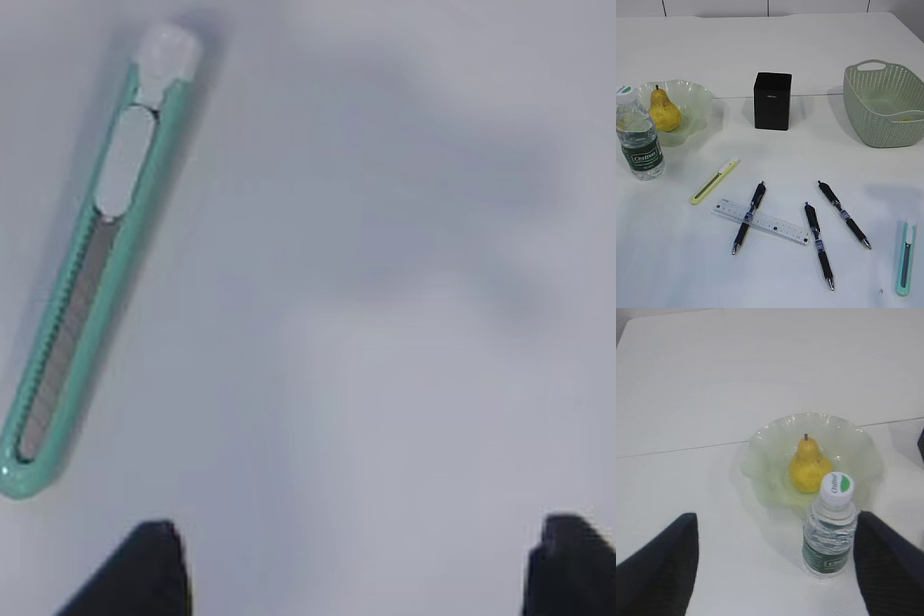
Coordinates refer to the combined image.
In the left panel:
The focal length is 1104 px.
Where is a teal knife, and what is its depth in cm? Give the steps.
Pixel: (94, 261)
Endpoints: (18, 498), (181, 29)
Apparent size = sqrt((181 - 18)^2 + (498 - 29)^2) = 497 px
Physical size ≈ 12.7 cm
Distance = focal length * physical size / apparent size = 1104 * 12.7 / 497 = 28.2 cm
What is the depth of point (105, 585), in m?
0.101
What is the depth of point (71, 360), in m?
0.284
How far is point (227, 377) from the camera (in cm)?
29.1
